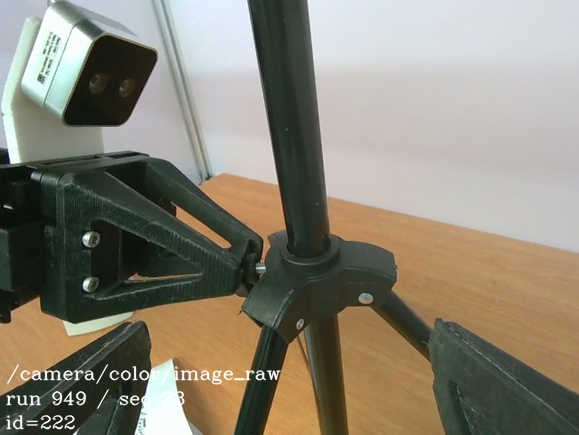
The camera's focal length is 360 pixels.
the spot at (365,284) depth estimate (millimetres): 149
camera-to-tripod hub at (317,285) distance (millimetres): 143
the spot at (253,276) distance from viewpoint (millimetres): 161
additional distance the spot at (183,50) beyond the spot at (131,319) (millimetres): 309
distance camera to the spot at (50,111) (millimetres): 145
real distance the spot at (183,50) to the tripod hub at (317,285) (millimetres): 845
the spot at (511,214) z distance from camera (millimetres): 548
